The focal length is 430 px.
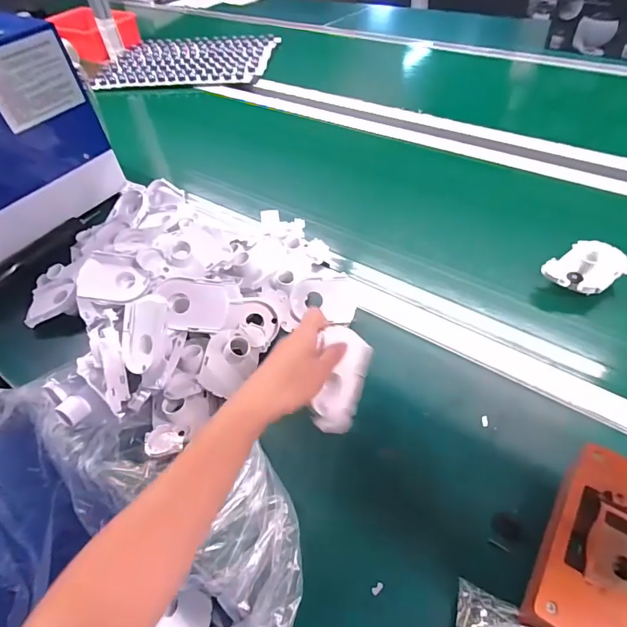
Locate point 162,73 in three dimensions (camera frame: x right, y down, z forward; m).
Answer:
(-0.397, -0.633, 1.140)

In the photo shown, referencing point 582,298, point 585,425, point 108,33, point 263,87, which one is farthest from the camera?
point 108,33

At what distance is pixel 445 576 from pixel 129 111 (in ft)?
4.369

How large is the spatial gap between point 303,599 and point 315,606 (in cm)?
1.2

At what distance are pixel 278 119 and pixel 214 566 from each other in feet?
3.269

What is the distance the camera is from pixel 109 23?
1206mm

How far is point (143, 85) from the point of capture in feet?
3.707

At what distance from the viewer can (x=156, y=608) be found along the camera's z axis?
0.299 m

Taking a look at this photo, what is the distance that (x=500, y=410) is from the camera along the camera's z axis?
467mm

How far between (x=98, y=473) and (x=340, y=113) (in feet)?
3.106

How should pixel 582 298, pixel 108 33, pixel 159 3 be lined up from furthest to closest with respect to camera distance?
pixel 159 3 > pixel 108 33 > pixel 582 298

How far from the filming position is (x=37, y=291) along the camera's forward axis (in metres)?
0.617

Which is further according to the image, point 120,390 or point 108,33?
point 108,33

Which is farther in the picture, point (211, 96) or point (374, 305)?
point (211, 96)

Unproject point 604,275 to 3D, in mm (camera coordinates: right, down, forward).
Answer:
(372, -48, 547)

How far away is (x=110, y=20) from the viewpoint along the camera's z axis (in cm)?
120.3

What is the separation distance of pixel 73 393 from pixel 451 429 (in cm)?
41.9

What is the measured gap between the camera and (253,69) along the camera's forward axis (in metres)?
1.126

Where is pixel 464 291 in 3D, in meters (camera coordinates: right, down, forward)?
(0.216, -0.031, 0.614)

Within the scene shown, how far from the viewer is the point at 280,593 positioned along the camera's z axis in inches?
14.30

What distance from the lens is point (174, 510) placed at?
1.027ft

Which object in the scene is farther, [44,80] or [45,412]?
[44,80]

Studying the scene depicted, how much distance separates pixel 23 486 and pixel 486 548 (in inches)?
20.49
